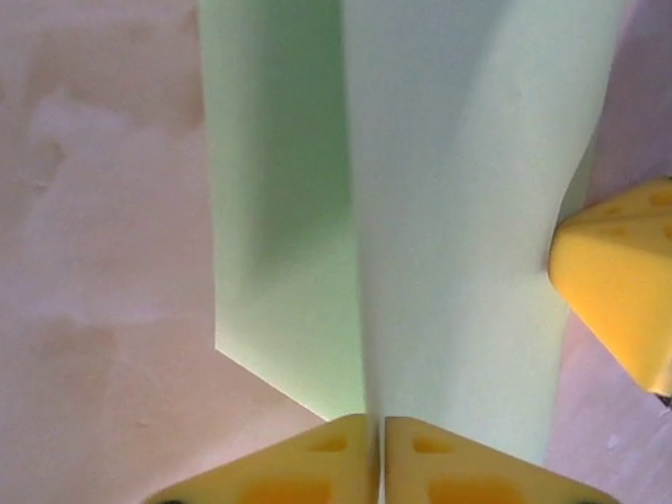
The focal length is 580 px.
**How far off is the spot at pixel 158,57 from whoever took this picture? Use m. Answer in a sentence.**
The camera is 0.074 meters from the spot at pixel 158,57.

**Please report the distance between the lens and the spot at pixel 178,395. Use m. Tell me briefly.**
Roughly 0.092 meters from the viewpoint.

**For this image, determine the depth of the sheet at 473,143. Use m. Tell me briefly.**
0.111 meters.

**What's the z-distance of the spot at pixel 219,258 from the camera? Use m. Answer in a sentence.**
It's 0.088 meters away.

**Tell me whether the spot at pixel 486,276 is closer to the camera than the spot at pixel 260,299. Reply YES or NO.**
NO.

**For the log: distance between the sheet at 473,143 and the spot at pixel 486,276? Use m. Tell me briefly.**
About 0.031 meters, straight-line.

